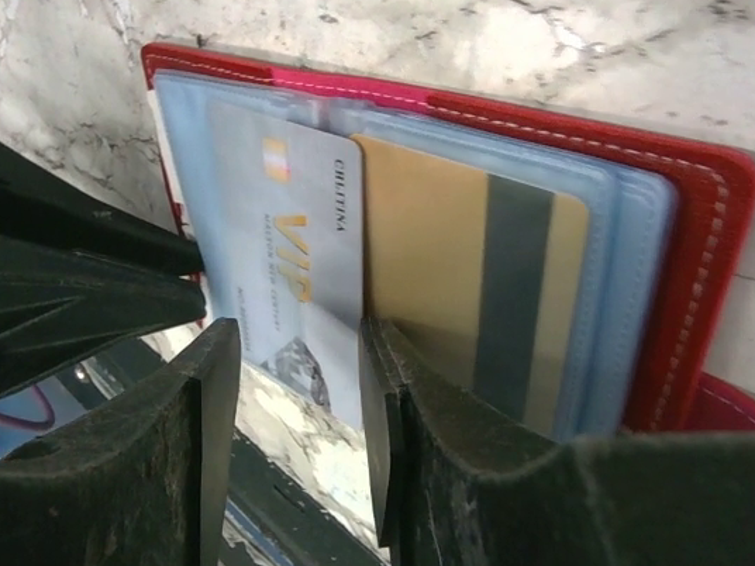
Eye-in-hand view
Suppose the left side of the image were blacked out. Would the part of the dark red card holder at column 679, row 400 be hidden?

No

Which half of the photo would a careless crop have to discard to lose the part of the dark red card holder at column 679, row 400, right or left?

Right

